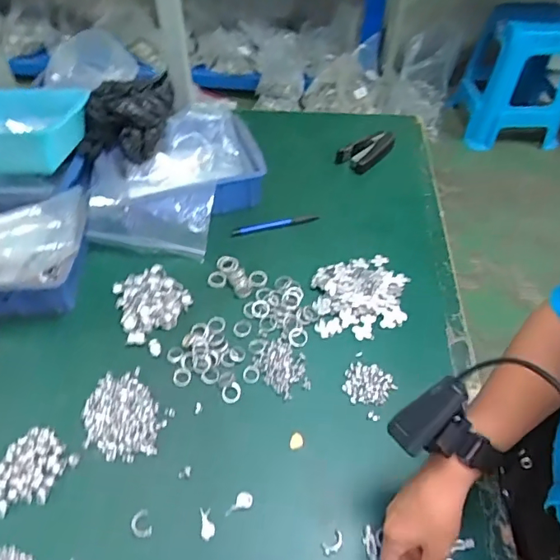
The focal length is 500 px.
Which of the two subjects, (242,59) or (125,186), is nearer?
(125,186)

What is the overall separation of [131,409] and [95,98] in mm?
477

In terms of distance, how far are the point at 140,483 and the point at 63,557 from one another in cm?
9.4

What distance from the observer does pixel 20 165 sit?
70.2 centimetres

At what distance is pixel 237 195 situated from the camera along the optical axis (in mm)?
777

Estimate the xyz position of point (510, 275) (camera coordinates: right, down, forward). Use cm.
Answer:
(74.8, -1.5, 162.0)

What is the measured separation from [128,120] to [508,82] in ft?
5.817

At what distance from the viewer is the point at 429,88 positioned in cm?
224.0

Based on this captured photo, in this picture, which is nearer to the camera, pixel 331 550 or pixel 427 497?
pixel 427 497

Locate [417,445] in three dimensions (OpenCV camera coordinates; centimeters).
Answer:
(11.3, 13.6, 40.9)

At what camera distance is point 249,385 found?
60.6cm

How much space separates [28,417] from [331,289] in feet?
1.357

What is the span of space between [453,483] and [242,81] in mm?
2475

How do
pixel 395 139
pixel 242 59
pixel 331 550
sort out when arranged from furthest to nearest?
pixel 242 59 → pixel 395 139 → pixel 331 550

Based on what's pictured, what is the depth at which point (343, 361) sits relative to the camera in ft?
2.061

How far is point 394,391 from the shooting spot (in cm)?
60.0

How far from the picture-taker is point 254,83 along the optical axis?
2.552 meters

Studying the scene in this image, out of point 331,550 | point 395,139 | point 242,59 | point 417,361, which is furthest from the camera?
point 242,59

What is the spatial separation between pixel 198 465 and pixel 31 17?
225.1cm

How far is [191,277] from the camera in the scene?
71.3 cm

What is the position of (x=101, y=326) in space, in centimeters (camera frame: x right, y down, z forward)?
(-23.5, 6.1, 65.7)

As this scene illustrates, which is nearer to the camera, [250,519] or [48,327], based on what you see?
[250,519]

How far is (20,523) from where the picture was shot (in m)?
0.505
